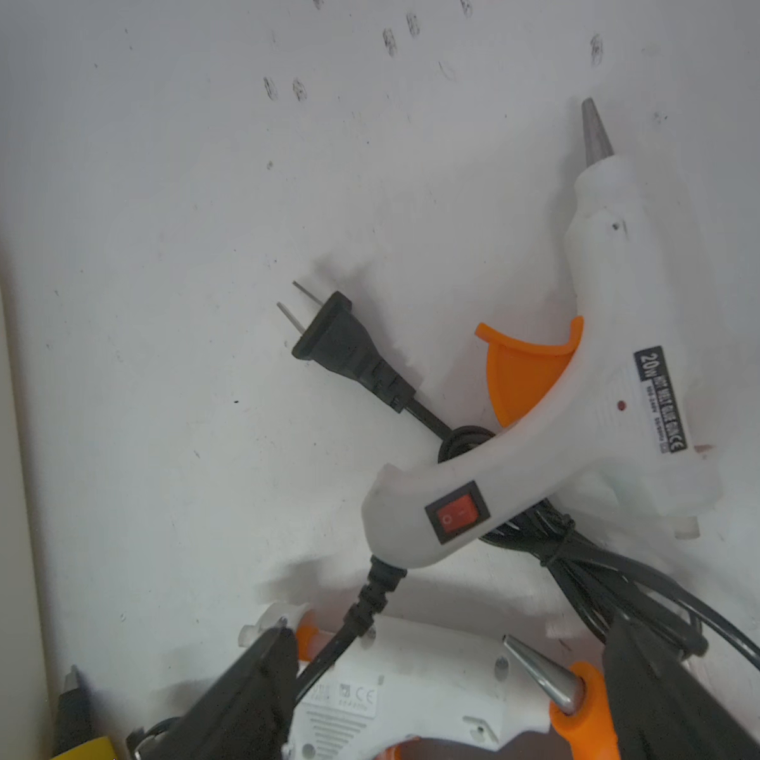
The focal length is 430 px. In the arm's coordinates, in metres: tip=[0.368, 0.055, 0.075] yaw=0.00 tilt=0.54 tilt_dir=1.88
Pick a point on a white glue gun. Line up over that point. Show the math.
White glue gun: at (613, 315)
Going straight down, the gripper lands at: (446, 549)
Offset right in the image: about 0.052 m
Offset up in the image: about 0.074 m
Image right, in the arm's axes = (cos(yaw), sin(yaw)) = (cos(0.00), sin(0.00)) = (1.000, 0.000)
Image up, in the arm's axes = (-sin(yaw), cos(yaw)) = (0.000, 1.000)
Move = offset right * image right + offset up * image up = 0.052 * (1.000, 0.000) + 0.074 * (0.000, 1.000) = (0.052, 0.074) m
Target = tip + move = (0.368, 0.055) + (0.052, 0.074) = (0.420, 0.129) m
Length of the move = sqrt(0.052^2 + 0.074^2) = 0.090 m
Already lined up (within 0.02 m)? 0.090 >= 0.02, so no
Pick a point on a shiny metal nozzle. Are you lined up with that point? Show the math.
Shiny metal nozzle: at (595, 131)
Going straight down, the gripper lands at: (446, 549)
Offset right in the image: about 0.050 m
Offset up in the image: about 0.135 m
Image right, in the arm's axes = (cos(yaw), sin(yaw)) = (cos(0.00), sin(0.00)) = (1.000, 0.000)
Image up, in the arm's axes = (-sin(yaw), cos(yaw)) = (0.000, 1.000)
Move = offset right * image right + offset up * image up = 0.050 * (1.000, 0.000) + 0.135 * (0.000, 1.000) = (0.050, 0.135) m
Target = tip + move = (0.368, 0.055) + (0.050, 0.135) = (0.418, 0.190) m
Length of the move = sqrt(0.050^2 + 0.135^2) = 0.144 m
Lined up (within 0.02 m)? 0.144 >= 0.02, so no
